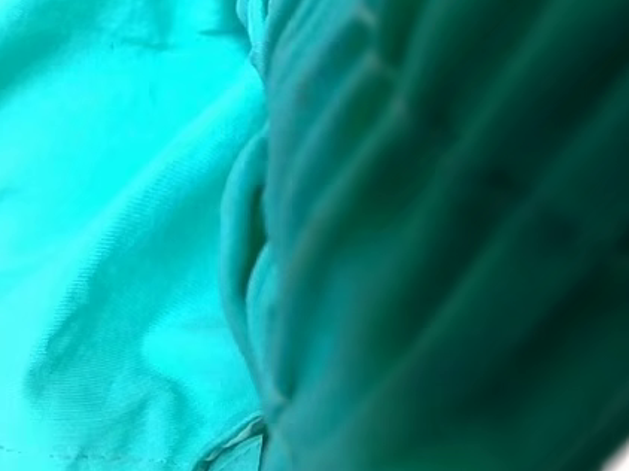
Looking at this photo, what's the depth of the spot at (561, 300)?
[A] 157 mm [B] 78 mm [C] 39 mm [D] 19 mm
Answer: B
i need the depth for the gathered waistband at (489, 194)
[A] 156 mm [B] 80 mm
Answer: B
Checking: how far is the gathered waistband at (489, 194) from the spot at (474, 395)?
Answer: 27 mm
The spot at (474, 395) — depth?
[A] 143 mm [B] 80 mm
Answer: B
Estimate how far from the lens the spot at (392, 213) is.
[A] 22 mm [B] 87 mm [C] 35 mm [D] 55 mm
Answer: B
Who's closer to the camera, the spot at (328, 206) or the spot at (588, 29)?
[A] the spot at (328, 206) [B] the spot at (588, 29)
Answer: B
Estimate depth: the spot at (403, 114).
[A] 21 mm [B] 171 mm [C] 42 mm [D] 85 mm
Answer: D
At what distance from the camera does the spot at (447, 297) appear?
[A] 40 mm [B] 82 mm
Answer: B
